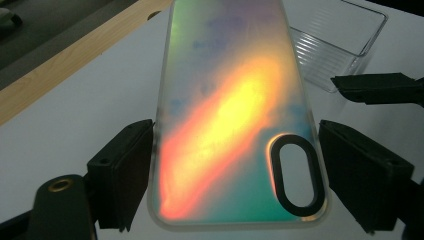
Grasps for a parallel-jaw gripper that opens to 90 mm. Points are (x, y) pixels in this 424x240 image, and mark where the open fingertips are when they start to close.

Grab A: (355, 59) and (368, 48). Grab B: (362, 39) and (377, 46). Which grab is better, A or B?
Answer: B

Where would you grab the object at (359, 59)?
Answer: [[351, 47], [372, 60]]

